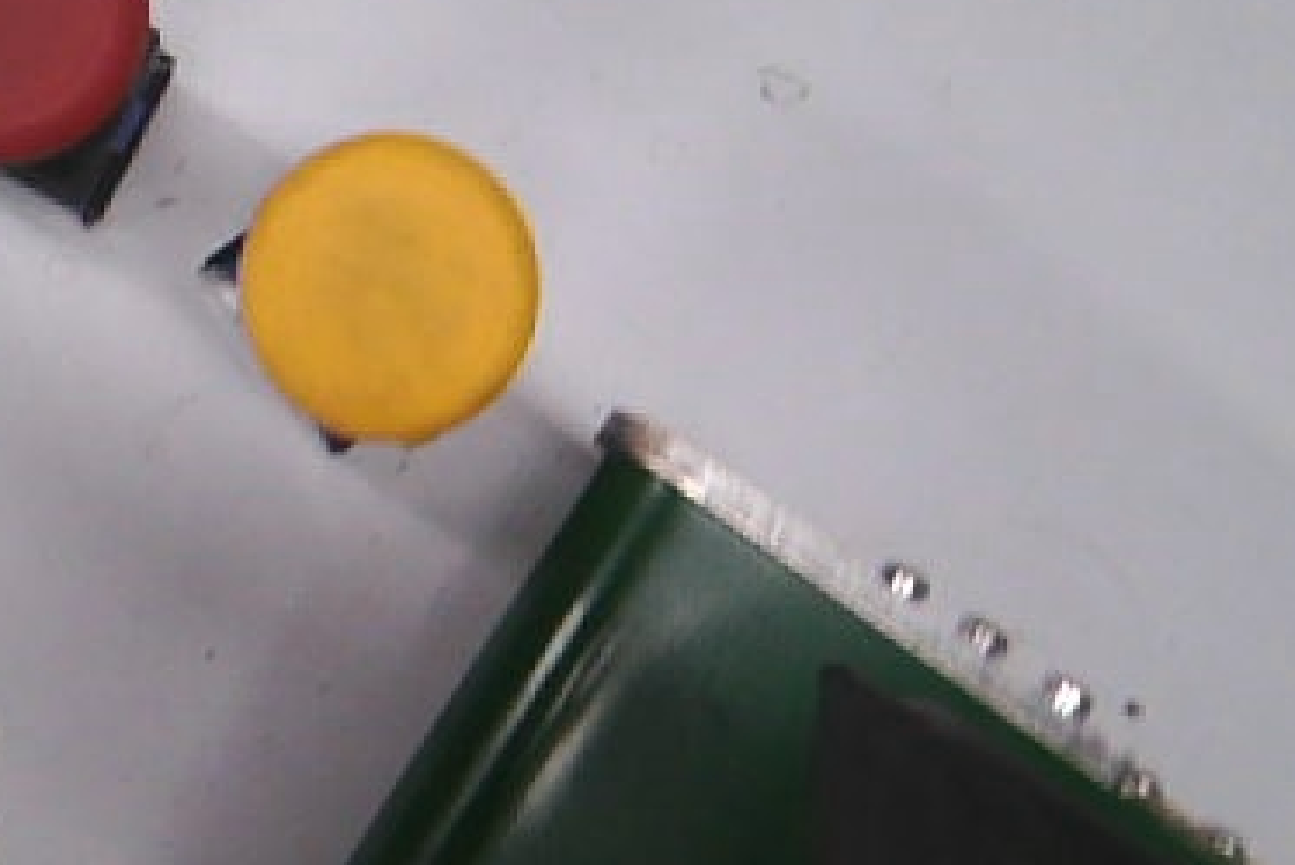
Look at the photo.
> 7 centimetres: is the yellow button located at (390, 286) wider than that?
Nope.
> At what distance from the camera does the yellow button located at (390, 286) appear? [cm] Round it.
Around 21 centimetres.
